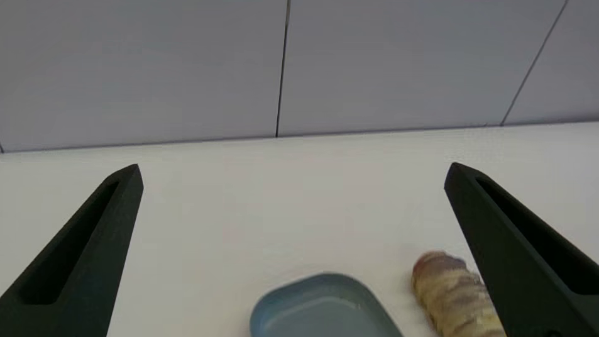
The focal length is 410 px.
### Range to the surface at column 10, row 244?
Roughly 43.4cm.

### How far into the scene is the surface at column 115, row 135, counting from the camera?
Depth: 58.3cm.

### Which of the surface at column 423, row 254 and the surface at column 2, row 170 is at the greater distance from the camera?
The surface at column 2, row 170 is the farther one.

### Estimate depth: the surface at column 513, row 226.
Estimated at 9.4cm.

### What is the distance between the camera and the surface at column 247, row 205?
Depth: 52.4cm.

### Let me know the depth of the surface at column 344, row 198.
Depth: 55.5cm.

